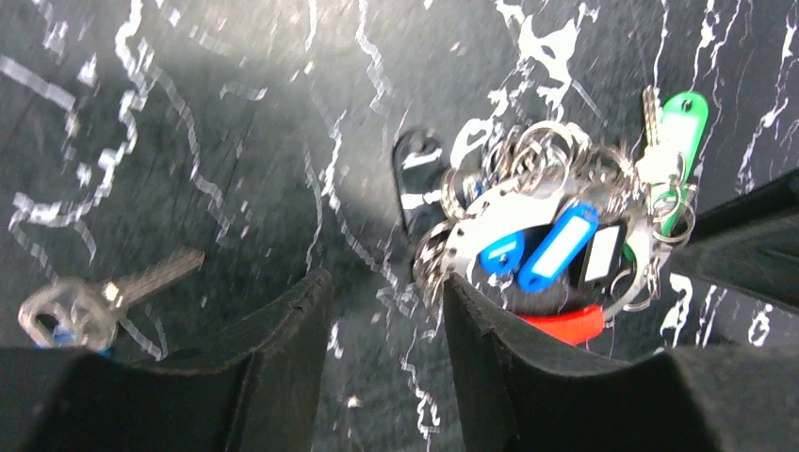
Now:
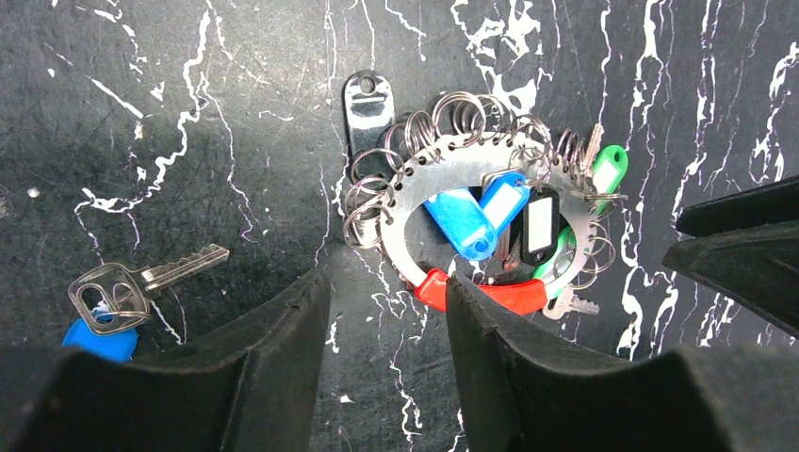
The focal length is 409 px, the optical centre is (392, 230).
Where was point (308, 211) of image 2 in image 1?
[293, 206]
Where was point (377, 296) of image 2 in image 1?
[381, 295]
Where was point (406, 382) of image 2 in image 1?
[421, 380]
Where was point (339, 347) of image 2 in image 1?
[343, 351]
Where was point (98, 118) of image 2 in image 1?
[16, 111]
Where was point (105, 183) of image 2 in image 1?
[40, 192]
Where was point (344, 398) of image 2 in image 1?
[351, 403]
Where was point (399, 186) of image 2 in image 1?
moved
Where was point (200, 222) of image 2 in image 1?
[164, 229]
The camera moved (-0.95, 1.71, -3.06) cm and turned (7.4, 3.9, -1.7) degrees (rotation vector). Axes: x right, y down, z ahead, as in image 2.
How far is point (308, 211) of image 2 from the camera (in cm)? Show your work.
Match in image 1: (293, 206)
Lens distortion: small
Without the rotation = (293, 206) rotated by (-7.4, -3.9, 1.7) degrees = (263, 256)
Shift in x = 263 − 308 = -45 px
Pixels from centre = 263 − 392 = -129 px
Depth = (focal length × move right − pixels from centre × move ahead) / shift = (409 × (-0.95) − (-129) × (-3.06)) / (-45) = (-388.55 − 394.74) / (-45) = -783.29 / (-45) = 17.4 cm
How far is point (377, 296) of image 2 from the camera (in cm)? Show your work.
Match in image 1: (381, 295)
Lens distortion: small
Without the rotation = (381, 295) rotated by (-7.4, -3.9, 1.7) degrees = (349, 350)
Shift in y = 350 − 296 = 54 px
Pixels from centre = 350 − 230 = 120 px
Depth = (focal length × move down − pixels from centre × move ahead) / shift = (409 × 1.71 − 120 × (-3.06)) / 54 = (699.39 − (-367.2)) / 54 = 1066.59 / 54 = 19.8 cm
